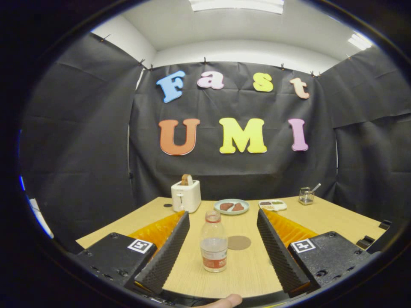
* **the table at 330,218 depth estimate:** 362 mm.
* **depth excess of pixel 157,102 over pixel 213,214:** 854 mm.
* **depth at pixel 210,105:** 1038 mm.
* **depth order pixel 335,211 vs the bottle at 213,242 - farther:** Pixel 335,211.
